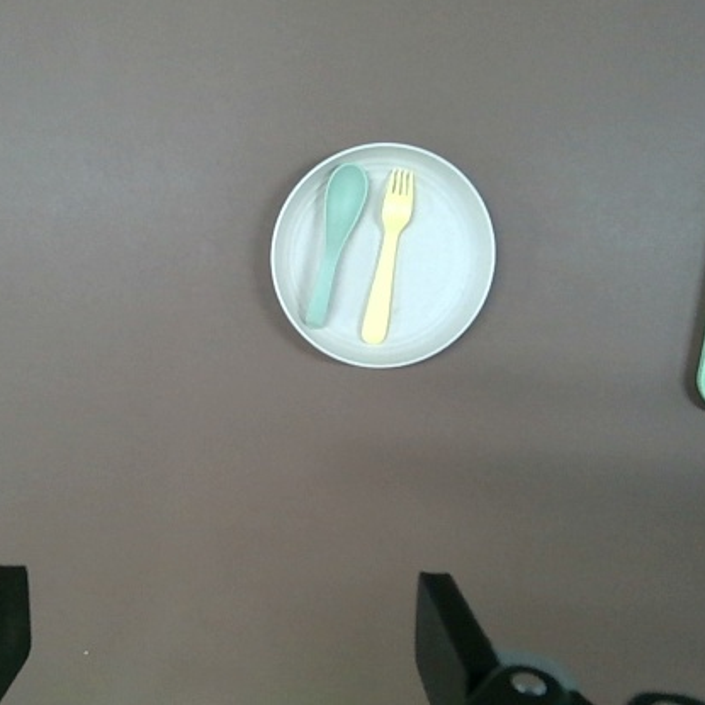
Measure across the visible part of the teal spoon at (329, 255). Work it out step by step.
True size ~ 14.9 cm
Opposite edges: (312, 327), (353, 165)
Size in pixels = sqrt((353 - 312)**2 + (327 - 165)**2) = 167 px
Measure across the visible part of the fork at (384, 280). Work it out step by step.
True size ~ 16.1 cm
Opposite edges: (374, 344), (404, 168)
Size in pixels = sqrt((404 - 374)**2 + (344 - 168)**2) = 179 px
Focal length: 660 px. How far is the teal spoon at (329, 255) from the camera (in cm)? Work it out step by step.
Distance = focal length * true size / size in pixels = 660 * 14.9 / 167 = 58.9 cm
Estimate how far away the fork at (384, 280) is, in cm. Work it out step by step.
Distance = focal length * true size / size in pixels = 660 * 16.1 / 179 = 59.4 cm
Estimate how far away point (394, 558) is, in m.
0.656
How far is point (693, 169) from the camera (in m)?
0.591
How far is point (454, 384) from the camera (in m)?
0.630
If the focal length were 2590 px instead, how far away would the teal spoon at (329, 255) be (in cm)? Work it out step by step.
Distance = focal length * true size / size in pixels = 2590 * 14.9 / 167 = 231.1 cm
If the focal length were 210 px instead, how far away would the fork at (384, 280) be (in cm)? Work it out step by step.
Distance = focal length * true size / size in pixels = 210 * 16.1 / 179 = 18.9 cm
